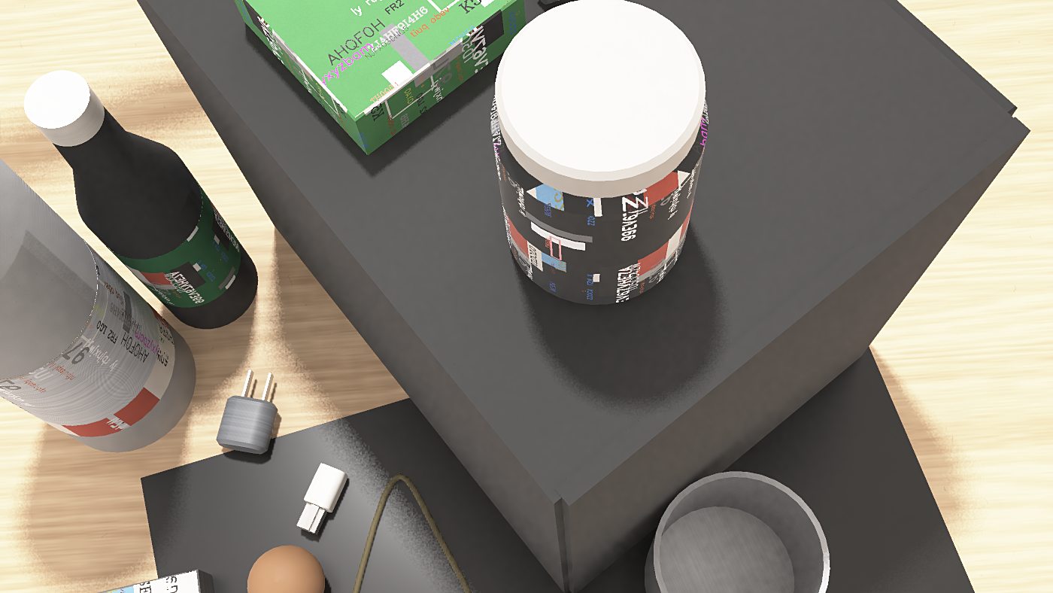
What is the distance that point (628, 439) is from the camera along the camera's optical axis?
0.397 metres

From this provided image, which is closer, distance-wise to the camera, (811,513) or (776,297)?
(776,297)

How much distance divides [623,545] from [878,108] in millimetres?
287

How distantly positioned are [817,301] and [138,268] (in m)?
0.385

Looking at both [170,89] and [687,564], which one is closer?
[687,564]

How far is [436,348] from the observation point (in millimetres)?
413

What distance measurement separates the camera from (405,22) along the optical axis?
429 millimetres

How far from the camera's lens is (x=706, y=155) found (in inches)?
17.13

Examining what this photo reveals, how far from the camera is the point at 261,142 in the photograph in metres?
0.446

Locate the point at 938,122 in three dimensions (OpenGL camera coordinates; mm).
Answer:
(157, 67, -436)

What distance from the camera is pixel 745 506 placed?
64.8 centimetres

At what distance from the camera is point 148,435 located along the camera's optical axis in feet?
2.238

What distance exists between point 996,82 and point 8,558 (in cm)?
69.1

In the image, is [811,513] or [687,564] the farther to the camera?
[687,564]

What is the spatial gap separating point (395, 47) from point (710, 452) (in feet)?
0.826

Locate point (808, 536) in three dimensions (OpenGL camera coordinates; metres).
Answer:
(0.146, -0.124, -0.591)

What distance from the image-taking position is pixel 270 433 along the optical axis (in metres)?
0.682
